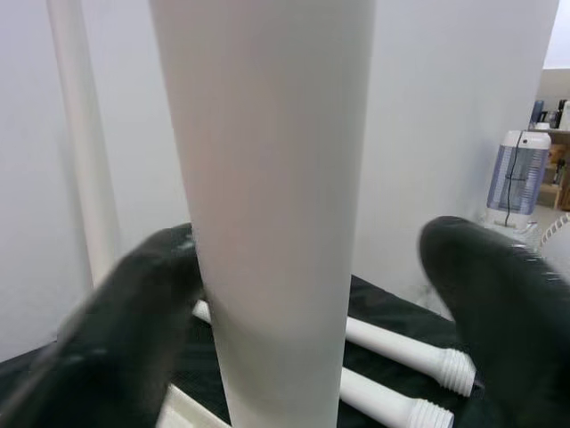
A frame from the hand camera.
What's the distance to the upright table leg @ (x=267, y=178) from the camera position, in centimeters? 6.1
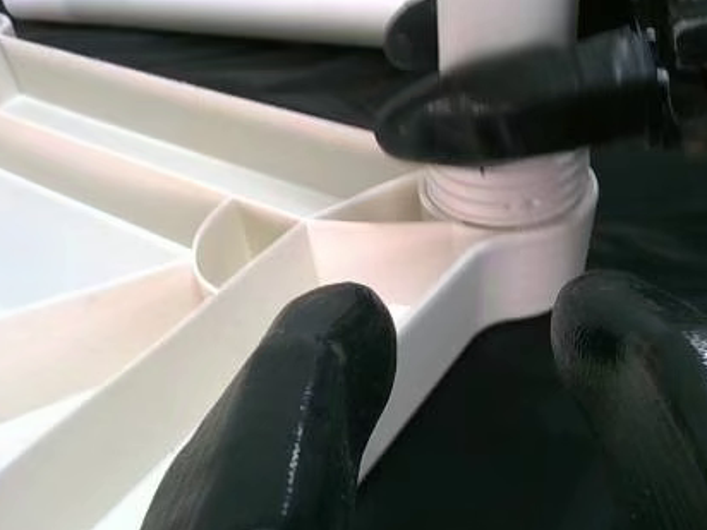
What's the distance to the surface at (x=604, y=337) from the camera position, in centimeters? 7.8
